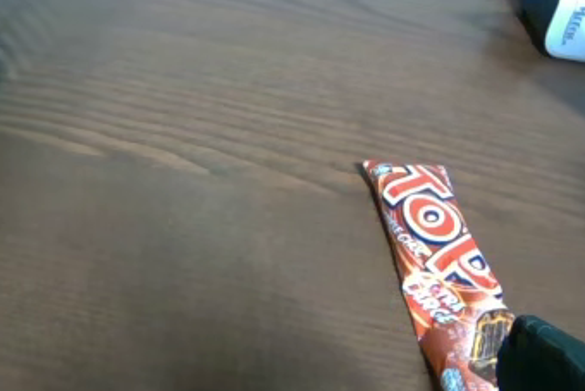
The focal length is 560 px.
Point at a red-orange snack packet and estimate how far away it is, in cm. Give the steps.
Location: (461, 319)
Endpoints: (413, 318), (499, 289)
Apparent size = √((499 − 413)² + (318 − 289)²) = 91 px
Actual size ≈ 4.1 cm
Distance = focal length × actual size ÷ apparent size = 560 × 4.1 ÷ 91 = 25.2 cm
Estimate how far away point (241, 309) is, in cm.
26.0
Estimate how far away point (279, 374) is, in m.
0.24
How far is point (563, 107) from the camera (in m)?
0.42
